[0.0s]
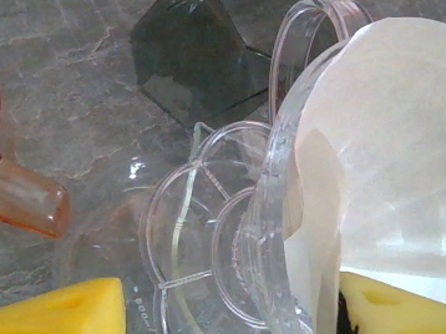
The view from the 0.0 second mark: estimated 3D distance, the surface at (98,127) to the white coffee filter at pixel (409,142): 18.3 centimeters
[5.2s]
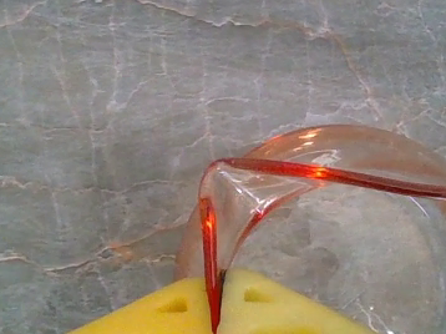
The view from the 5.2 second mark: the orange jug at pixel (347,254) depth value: 20.7 centimeters
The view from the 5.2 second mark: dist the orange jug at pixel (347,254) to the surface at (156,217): 8.0 centimeters
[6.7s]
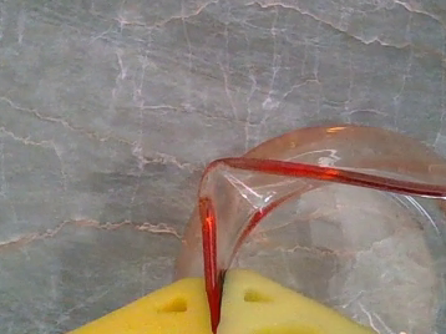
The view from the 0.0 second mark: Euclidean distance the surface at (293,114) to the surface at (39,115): 20.1 centimeters
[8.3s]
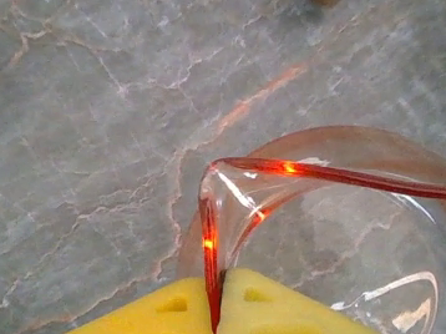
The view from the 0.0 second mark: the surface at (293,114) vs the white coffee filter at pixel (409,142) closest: The surface at (293,114)
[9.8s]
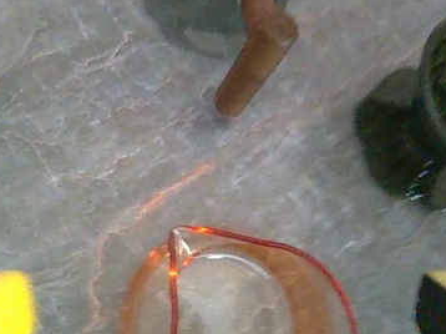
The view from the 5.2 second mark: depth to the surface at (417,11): 21.7 centimeters
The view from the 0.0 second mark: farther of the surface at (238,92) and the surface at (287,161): The surface at (238,92)
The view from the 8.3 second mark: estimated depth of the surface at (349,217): 15.7 centimeters
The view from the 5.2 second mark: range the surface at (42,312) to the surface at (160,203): 5.8 centimeters
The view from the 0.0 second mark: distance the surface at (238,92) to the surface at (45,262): 12.9 centimeters
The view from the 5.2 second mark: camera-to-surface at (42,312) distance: 18.6 centimeters
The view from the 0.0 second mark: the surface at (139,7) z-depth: 30.3 centimeters
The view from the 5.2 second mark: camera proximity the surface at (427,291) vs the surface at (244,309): The surface at (244,309)
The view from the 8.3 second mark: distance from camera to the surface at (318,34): 24.3 centimeters
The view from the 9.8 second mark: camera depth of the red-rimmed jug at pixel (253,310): 28.0 centimeters
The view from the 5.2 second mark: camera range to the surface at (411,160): 21.3 centimeters
